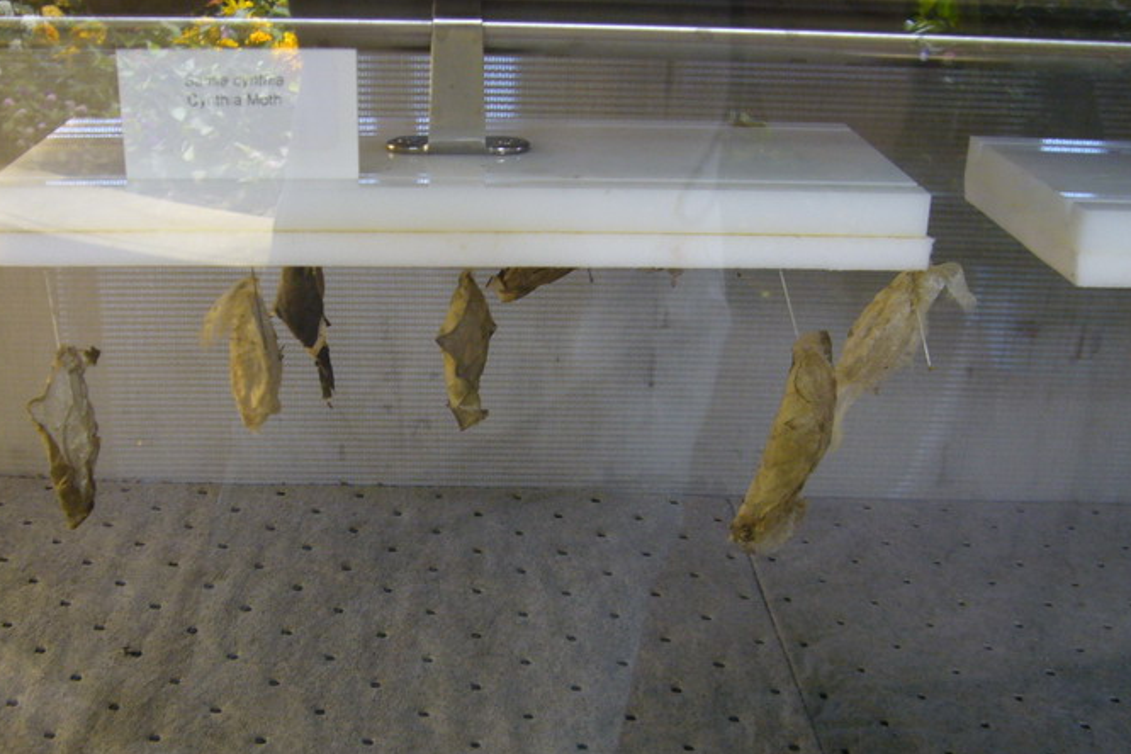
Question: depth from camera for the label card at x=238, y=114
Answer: The label card at x=238, y=114 sits about 52.5cm away.

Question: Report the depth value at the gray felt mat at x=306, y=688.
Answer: It's about 72.5cm away.

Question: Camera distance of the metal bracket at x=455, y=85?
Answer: About 54.7cm from the camera.

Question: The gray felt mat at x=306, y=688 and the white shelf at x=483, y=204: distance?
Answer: Best guess: 24.9cm.

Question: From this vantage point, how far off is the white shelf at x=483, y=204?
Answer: Approximately 55.4cm.

